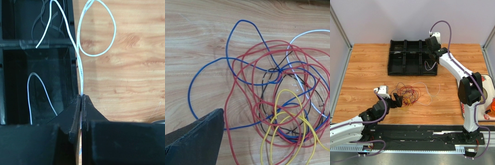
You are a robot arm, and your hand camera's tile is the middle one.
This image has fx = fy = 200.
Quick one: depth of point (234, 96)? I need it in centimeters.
25.6 cm
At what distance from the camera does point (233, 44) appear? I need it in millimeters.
285 mm
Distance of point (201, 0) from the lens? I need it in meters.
0.301 m
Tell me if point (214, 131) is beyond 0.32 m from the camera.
No
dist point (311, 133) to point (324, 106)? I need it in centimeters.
4.7 cm
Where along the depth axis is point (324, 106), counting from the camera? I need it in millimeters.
277 mm
